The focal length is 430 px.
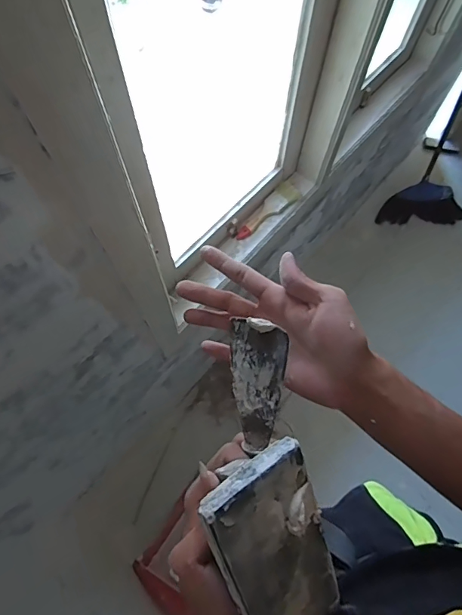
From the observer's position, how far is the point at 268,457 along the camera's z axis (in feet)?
0.940

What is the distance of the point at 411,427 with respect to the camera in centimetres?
36.8

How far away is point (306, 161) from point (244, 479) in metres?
0.846

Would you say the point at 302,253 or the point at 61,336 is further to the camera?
the point at 302,253

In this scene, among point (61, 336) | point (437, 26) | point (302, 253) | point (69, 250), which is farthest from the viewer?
point (302, 253)

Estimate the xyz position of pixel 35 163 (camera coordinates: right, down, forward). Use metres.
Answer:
(-0.140, -0.104, 0.296)

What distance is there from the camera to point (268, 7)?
1994 mm

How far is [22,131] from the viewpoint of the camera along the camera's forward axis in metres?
0.270

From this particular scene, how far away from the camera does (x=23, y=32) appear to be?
0.741 ft

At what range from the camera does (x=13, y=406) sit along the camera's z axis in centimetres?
53.0

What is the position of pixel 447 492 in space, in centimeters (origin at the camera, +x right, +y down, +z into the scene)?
(18.4, 15.4, 38.6)

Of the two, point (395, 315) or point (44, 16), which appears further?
point (395, 315)

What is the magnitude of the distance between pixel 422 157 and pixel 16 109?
1854mm

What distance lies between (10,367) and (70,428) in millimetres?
313

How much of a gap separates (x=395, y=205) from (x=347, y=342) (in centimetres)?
147.3

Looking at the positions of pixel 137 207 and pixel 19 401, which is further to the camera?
pixel 19 401

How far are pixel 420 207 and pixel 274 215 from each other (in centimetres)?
95.6

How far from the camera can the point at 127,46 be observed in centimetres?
195.1

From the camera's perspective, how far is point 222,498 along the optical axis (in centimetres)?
26.6

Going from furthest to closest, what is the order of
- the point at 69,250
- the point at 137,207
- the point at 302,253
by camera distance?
the point at 302,253 > the point at 137,207 > the point at 69,250

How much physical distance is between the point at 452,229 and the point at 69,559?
5.462 ft

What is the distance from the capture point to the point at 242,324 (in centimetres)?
31.8

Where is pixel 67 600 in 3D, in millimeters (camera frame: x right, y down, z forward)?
(-335, 592, 945)
